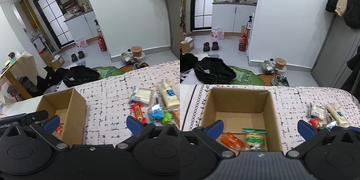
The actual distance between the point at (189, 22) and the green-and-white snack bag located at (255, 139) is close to 318.2 centimeters.
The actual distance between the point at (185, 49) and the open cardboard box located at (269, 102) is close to 169.8 centimeters.
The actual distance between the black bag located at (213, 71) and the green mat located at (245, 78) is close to 39.2 centimeters.
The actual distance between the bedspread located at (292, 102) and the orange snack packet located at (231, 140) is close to 26.5 centimeters.
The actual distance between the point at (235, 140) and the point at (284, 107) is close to 21.3 centimeters.
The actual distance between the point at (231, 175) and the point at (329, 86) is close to 145.7 centimeters.
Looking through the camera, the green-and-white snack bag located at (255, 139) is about 25.6 centimeters away.
